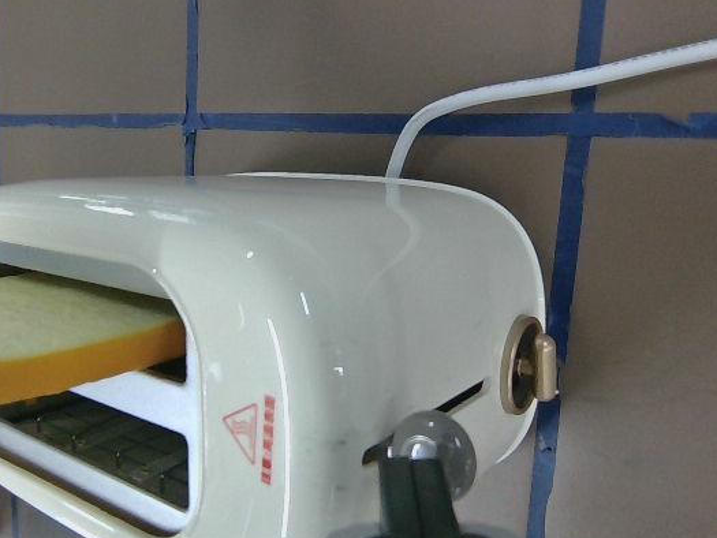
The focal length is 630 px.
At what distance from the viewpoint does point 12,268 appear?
262 mm

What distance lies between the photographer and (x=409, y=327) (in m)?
0.18

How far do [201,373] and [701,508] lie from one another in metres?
0.21

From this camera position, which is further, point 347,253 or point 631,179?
point 631,179

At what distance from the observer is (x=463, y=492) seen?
0.16 meters

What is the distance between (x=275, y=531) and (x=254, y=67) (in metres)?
0.27

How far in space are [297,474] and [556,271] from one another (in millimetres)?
164

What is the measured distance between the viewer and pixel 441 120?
0.30m

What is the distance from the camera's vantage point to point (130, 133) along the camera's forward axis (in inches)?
17.16

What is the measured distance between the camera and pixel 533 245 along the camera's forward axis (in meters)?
0.28

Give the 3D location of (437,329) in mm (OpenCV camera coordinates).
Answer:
(25, 19, 196)

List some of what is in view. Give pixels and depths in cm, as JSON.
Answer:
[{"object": "lever", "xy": [432, 444], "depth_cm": 15.9}, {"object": "small knob", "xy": [529, 369], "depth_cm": 24.4}]

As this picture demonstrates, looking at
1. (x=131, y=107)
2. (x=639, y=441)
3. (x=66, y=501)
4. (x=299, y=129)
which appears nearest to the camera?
(x=66, y=501)

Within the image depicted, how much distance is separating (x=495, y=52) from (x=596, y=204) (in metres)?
0.08

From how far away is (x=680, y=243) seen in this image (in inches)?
9.84

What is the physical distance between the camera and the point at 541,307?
26.5 cm

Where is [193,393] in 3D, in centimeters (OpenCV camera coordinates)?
(-4.9, 3.7, 18.8)

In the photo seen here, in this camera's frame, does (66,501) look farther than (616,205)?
No
